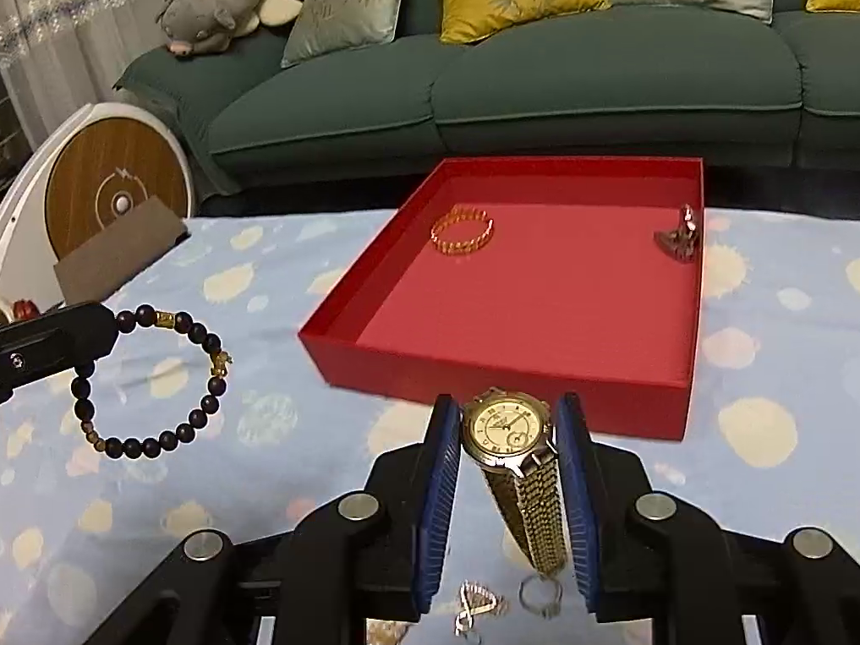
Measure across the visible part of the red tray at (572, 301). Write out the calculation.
Physical size ≈ 25.0 cm
Edge pixels: (355, 261), (699, 301)
Apparent size = √((699 − 355)² + (301 − 261)²) = 346 px
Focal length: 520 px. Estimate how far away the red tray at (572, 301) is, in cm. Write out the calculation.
Distance from the camera = focal length × physical size / apparent size = 520 × 25.0 / 346 = 37.6 cm
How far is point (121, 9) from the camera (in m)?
1.201
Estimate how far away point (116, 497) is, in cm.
27.9
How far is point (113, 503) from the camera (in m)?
0.275
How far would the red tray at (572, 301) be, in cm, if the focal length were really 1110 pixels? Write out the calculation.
Distance from the camera = focal length × physical size / apparent size = 1110 × 25.0 / 346 = 80.2 cm
